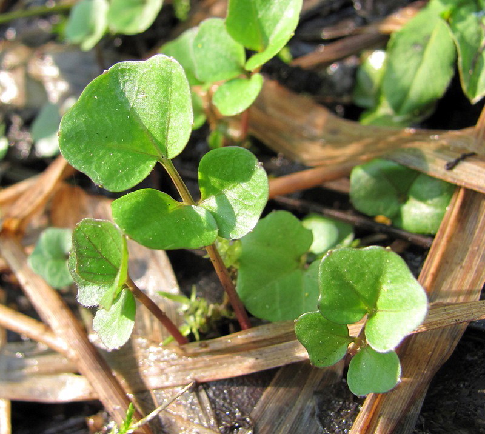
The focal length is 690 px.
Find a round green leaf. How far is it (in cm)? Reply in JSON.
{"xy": [128, 122], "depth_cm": 8.4}
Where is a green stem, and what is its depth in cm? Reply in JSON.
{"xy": [211, 250], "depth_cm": 8.9}
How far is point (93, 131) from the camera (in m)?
0.083
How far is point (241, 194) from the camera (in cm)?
8.4
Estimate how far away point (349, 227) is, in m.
0.110
